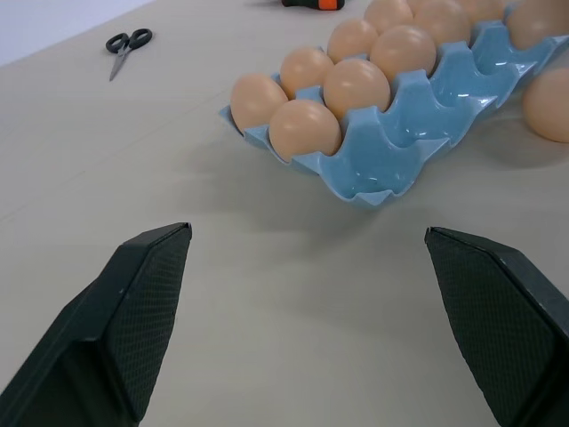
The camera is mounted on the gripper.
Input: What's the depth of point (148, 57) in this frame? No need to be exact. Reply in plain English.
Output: From the viewpoint of this photo, point (148, 57) is 45cm away.
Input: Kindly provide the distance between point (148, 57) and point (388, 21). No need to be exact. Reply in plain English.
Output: distance from point (148, 57) to point (388, 21) is roughly 31cm
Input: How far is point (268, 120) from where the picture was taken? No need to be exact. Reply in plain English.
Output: The camera depth at point (268, 120) is 22cm.
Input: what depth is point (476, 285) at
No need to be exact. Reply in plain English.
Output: Judging by eye, point (476, 285) is 8cm from the camera.
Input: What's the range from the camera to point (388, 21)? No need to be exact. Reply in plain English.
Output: The distance between the lens and point (388, 21) is 27cm.
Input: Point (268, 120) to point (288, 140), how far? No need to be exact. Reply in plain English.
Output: Measured in 3D, the distance from point (268, 120) to point (288, 140) is 3cm.
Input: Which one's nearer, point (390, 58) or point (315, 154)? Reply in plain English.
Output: Between point (390, 58) and point (315, 154), the one closer to the camera is point (315, 154).
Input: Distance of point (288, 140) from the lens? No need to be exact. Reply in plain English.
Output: The estimated depth of point (288, 140) from the camera is 20cm.
